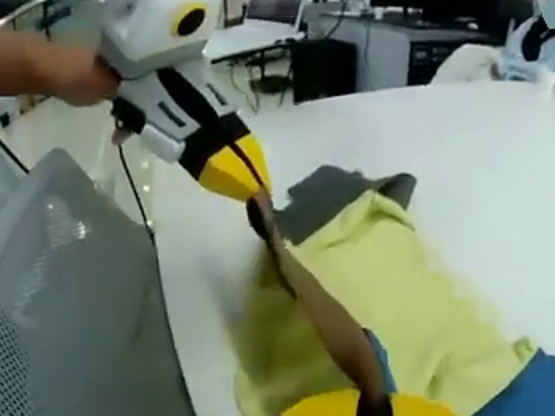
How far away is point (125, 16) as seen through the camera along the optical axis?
0.571 feet

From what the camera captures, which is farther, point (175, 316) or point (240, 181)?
point (175, 316)

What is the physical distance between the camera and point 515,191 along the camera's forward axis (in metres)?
0.370

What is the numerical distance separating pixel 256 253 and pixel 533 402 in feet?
0.919

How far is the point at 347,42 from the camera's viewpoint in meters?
2.448

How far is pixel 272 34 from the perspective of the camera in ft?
2.291

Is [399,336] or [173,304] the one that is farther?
[173,304]

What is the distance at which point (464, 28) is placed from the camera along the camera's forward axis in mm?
2015

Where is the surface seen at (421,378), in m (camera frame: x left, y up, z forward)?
(-0.097, -0.122, 0.203)

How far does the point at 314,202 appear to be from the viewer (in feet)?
1.281

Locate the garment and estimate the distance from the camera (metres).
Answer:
(399,293), 0.267 metres

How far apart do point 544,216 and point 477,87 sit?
574mm

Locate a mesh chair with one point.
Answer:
(47, 365)

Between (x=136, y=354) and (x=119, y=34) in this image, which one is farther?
(x=136, y=354)

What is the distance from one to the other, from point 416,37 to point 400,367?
2.249 m

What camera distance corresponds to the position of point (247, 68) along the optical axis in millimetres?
4017

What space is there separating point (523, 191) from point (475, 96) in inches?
16.70

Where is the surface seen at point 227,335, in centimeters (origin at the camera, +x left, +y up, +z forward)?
(4.5, -10.3, 26.7)

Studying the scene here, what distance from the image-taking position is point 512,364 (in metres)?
0.182

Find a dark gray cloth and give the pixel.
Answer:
[327, 197]
